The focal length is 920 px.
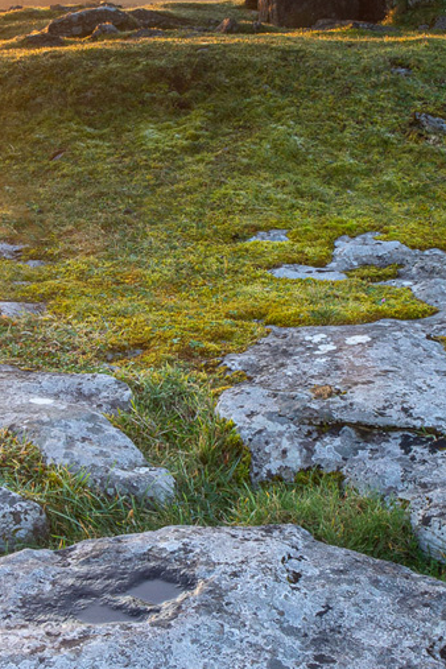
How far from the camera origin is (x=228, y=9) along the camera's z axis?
2029 centimetres

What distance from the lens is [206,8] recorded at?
67.4 ft

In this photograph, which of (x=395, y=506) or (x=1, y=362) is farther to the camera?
(x=1, y=362)

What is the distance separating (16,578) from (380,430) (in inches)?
68.9

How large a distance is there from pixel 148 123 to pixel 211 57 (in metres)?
1.54

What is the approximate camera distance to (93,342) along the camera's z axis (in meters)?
5.21

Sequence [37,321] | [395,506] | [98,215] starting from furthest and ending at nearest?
[98,215] > [37,321] > [395,506]

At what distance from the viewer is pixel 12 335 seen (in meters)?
5.31

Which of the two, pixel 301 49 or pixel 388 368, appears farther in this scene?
pixel 301 49

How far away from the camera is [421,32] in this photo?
46.7ft

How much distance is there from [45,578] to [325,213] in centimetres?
502

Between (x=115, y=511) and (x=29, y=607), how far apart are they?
857 millimetres

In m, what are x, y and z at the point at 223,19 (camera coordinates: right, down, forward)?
(0.02, -6.09, 17.64)

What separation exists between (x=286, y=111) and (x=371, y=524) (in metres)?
6.69

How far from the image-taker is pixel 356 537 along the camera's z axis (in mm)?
3559

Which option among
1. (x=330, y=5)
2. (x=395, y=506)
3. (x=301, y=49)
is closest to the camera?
(x=395, y=506)

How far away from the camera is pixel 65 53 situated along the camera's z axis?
1093 cm

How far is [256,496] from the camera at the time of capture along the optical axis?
151 inches

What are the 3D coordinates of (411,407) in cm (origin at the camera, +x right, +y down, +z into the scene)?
(86, 33, 419)

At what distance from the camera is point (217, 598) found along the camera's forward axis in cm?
293

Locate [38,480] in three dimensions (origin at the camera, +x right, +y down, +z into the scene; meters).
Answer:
(-0.76, 0.60, 3.81)

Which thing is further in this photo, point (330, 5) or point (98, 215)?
point (330, 5)

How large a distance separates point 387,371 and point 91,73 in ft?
22.8
